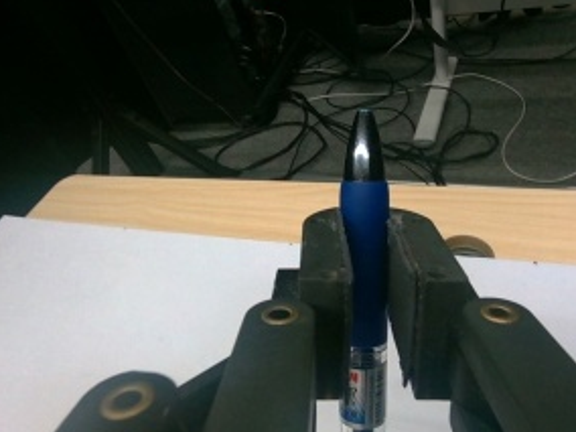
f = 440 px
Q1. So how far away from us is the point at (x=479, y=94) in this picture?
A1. 1.5 metres

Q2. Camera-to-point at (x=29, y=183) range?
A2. 1.4 metres

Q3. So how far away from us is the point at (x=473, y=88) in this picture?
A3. 1.6 metres

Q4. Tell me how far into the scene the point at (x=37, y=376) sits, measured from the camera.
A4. 0.4 metres

